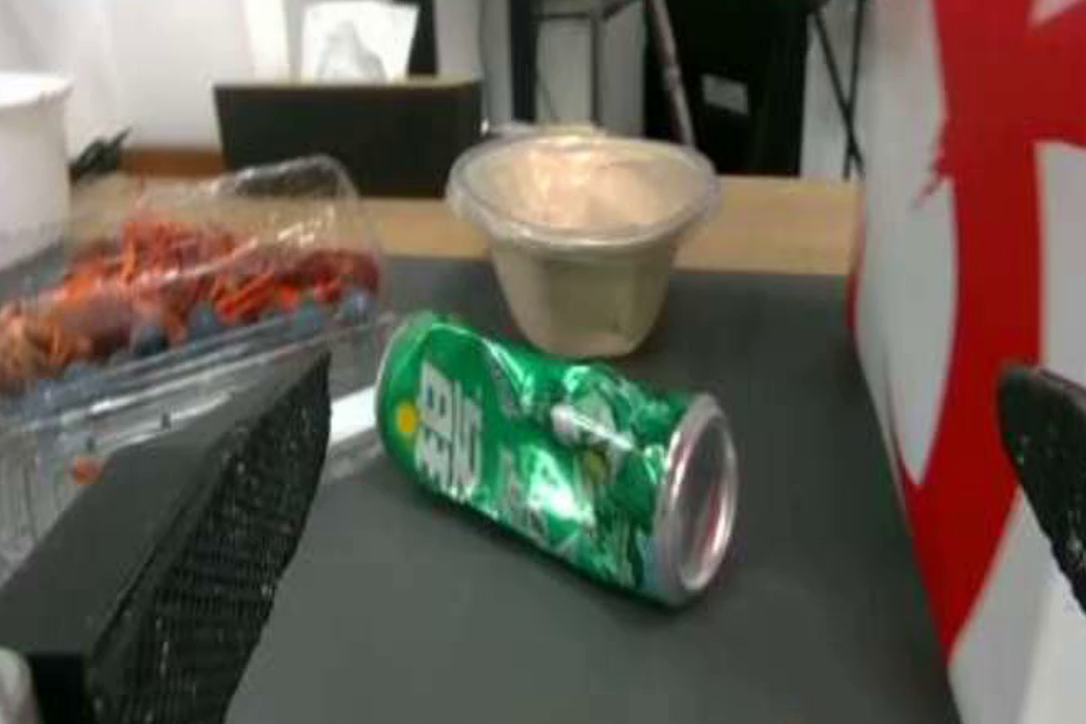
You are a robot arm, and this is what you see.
(1) Estimate the actual length of the can at [608, 468].
Solution: 0.161 metres
(2) Give me the range from the camera to the can at [608, 468].
Solution: 0.293 metres
